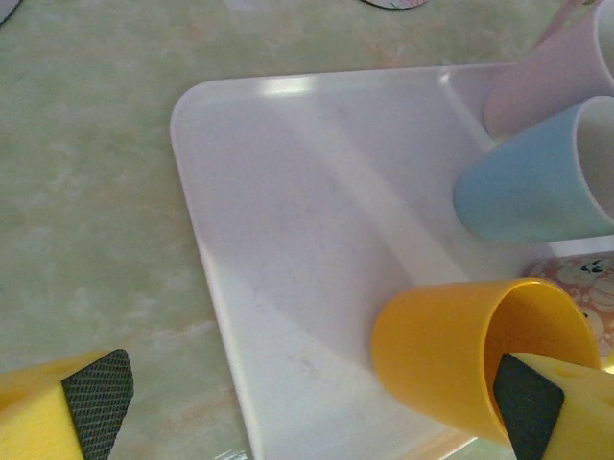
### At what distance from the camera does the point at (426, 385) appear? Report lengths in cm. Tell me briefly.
The point at (426, 385) appears at a camera distance of 19.4 centimetres.

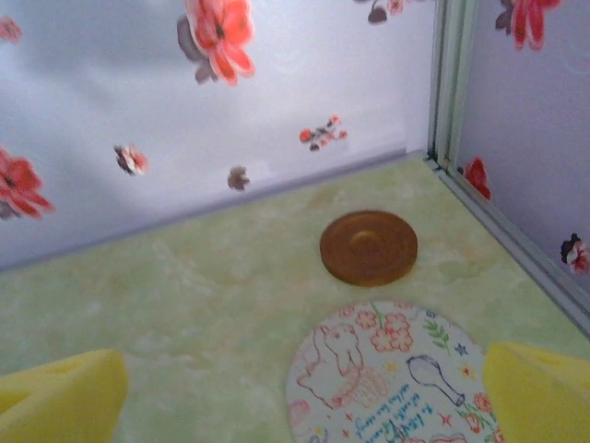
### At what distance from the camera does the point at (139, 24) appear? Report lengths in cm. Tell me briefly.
The point at (139, 24) appears at a camera distance of 38.5 centimetres.

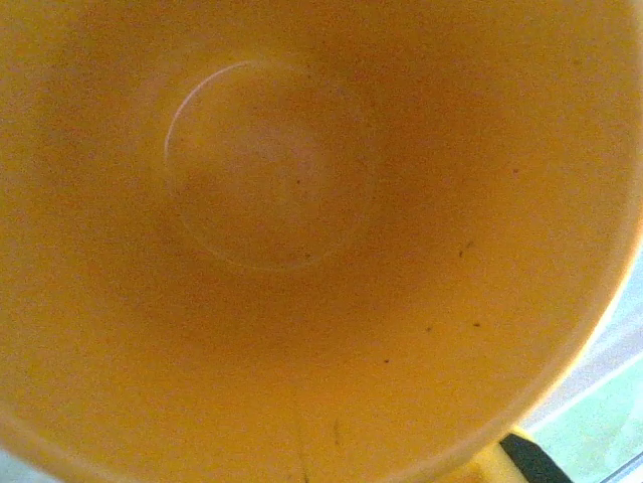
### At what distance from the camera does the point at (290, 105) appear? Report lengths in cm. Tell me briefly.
The point at (290, 105) appears at a camera distance of 13.2 centimetres.

